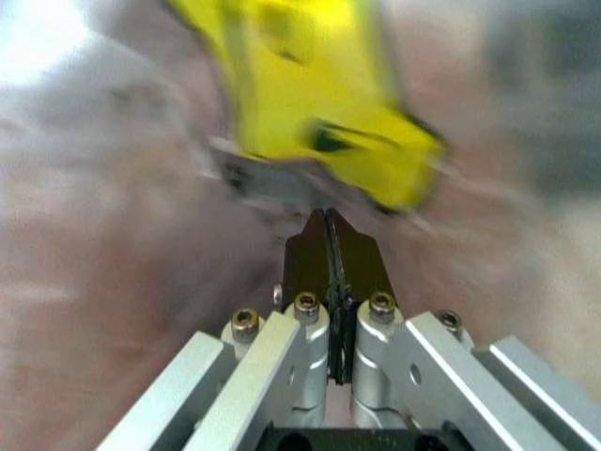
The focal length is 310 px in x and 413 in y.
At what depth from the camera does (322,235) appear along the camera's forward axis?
0.438 feet

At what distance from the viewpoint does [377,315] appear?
9.3 centimetres
